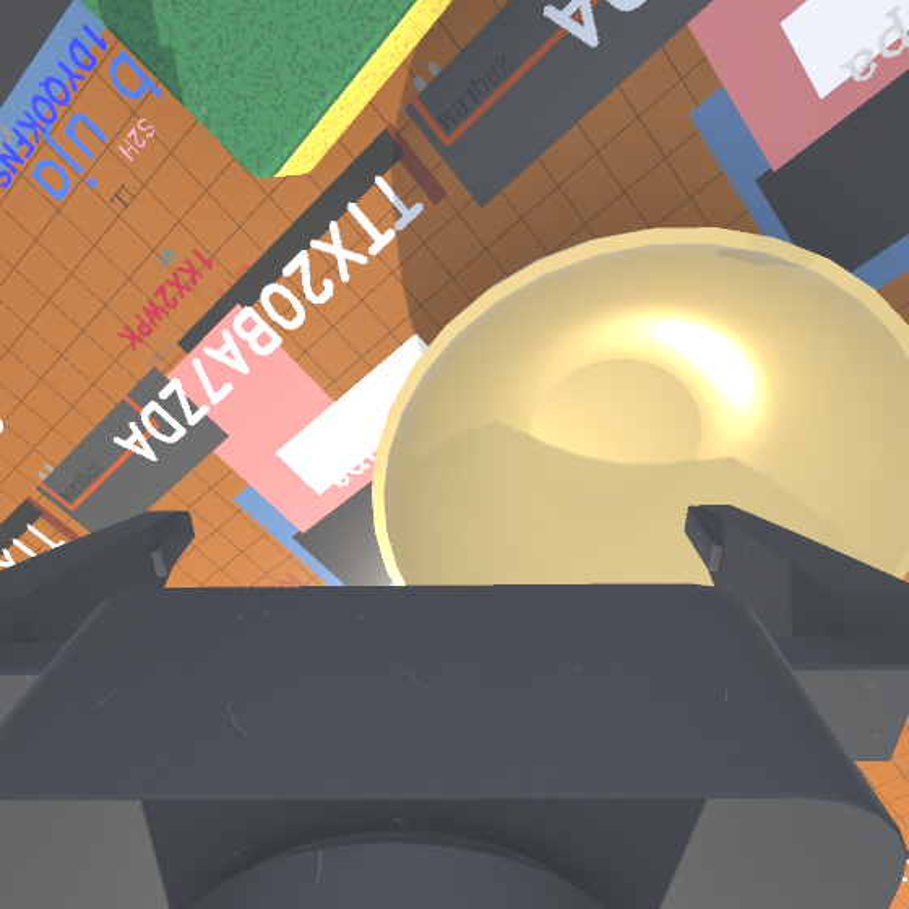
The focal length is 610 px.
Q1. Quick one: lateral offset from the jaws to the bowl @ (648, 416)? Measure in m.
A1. Estimate: 0.062 m right.

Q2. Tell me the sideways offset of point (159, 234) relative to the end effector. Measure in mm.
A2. 82 mm left or so.

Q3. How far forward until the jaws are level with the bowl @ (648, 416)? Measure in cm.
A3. 6.2 cm in the pointing direction.

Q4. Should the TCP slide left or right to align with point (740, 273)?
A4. Pretty sure it's right.

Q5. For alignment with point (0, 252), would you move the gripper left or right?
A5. Left.

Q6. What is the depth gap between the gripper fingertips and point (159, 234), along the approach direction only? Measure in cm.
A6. Point (159, 234) is 7.3 cm ahead.

